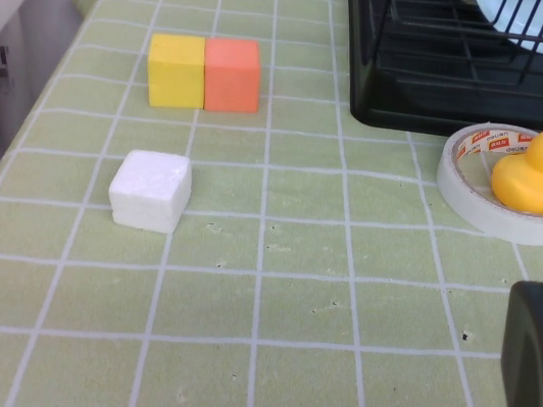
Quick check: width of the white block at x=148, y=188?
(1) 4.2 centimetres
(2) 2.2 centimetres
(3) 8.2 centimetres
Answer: (1)
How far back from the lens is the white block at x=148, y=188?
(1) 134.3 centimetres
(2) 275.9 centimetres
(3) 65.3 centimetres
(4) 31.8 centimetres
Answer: (4)
